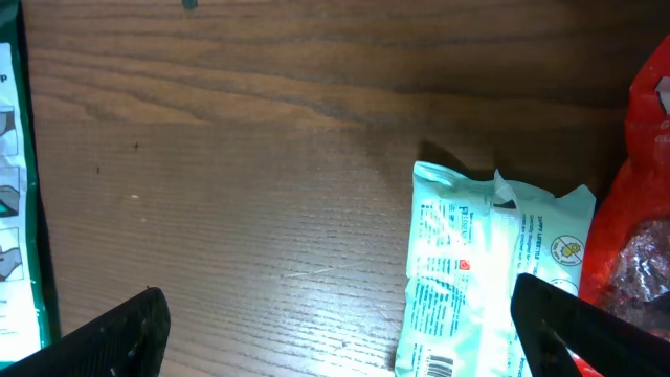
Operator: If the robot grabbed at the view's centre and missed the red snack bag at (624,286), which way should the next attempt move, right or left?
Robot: right
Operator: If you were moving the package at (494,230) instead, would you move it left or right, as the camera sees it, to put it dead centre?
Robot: left
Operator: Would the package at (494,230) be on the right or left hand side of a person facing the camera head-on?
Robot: left
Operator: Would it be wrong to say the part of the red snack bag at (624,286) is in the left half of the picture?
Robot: yes
